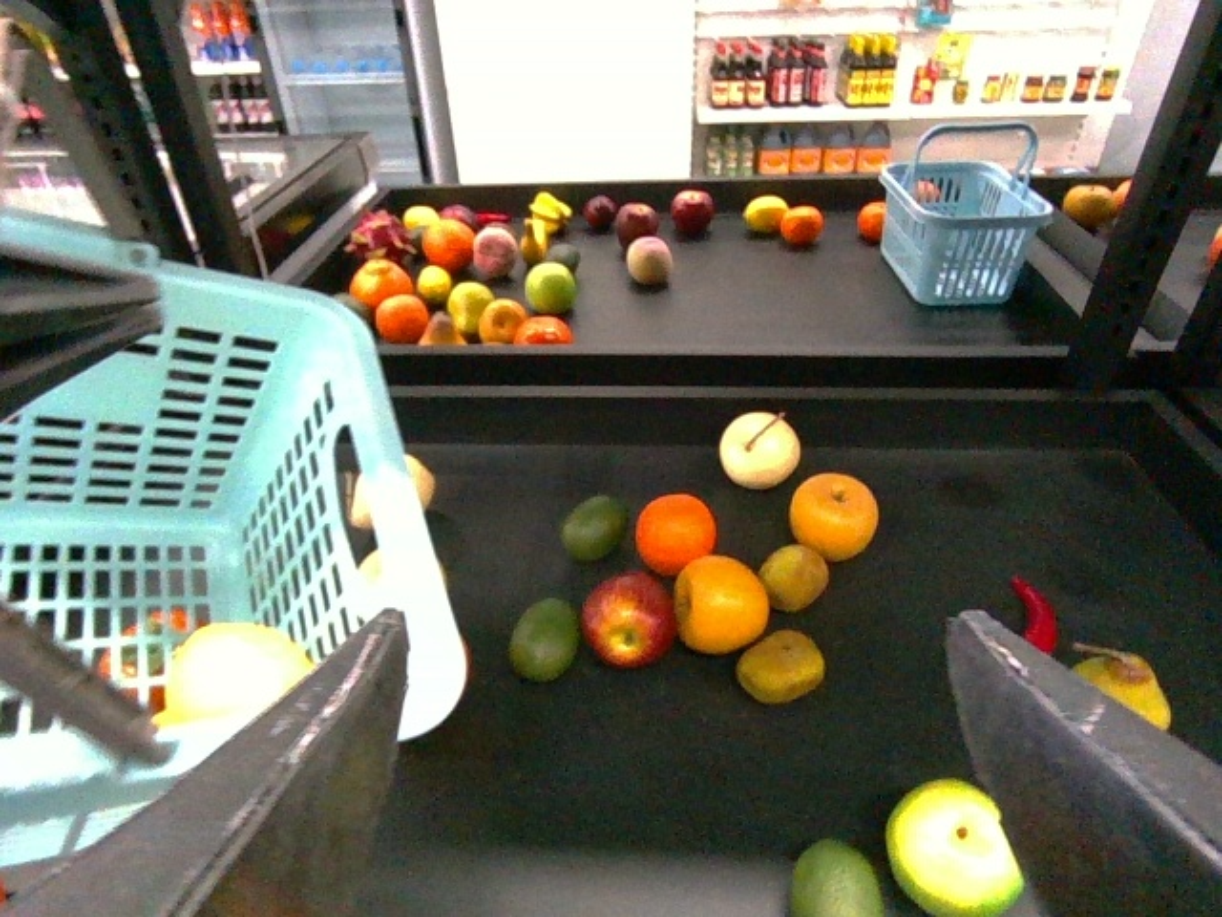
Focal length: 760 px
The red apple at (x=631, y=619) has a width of 0.082 meters.
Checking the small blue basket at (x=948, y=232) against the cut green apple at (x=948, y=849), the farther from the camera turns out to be the small blue basket.
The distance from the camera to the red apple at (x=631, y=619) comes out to 0.654 meters.
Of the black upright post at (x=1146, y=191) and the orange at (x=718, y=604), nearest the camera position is the orange.
